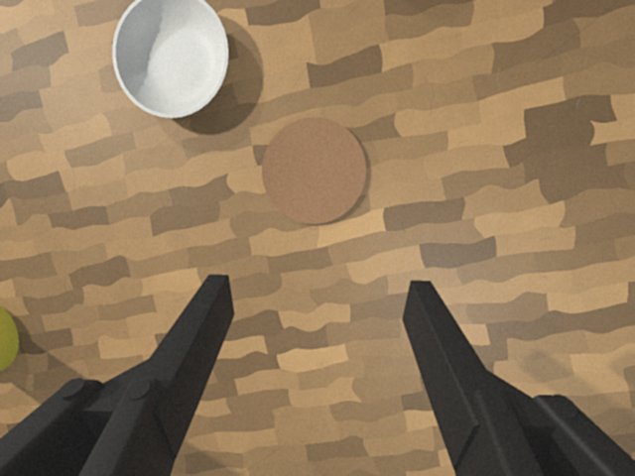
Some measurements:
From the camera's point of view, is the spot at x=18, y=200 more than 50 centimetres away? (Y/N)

N.

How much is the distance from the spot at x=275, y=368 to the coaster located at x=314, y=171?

20.1 centimetres.

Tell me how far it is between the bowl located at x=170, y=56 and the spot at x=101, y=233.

18.7 centimetres.

